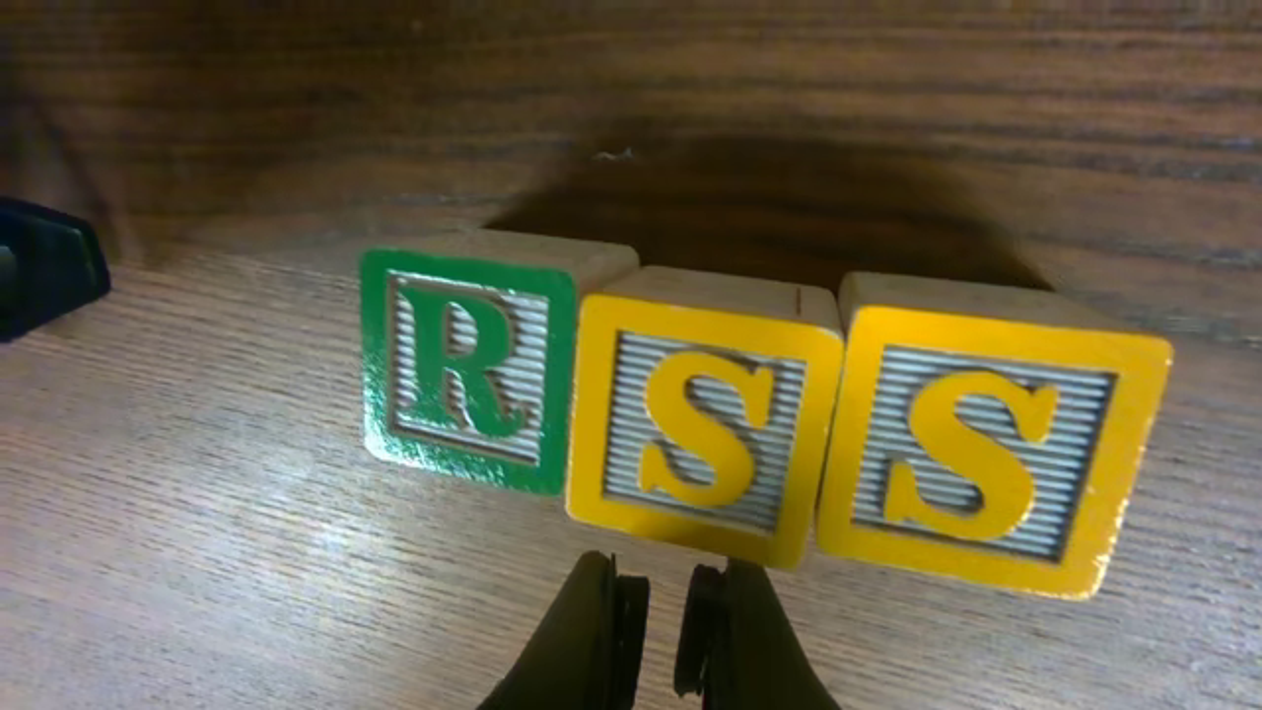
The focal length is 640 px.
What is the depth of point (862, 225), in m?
0.09
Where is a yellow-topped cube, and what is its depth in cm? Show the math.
Pixel: (706, 346)
Edge pixels: (576, 390), (827, 432)
Size in pixels = √((827 - 576)² + (432 - 390)²) = 254 px
Physical size ≈ 3.0 cm
Depth = focal length · physical size / size in pixels = 640 · 3.0 / 254 = 7.6 cm
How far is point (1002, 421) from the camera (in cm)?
6.8
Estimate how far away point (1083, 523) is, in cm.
6.8
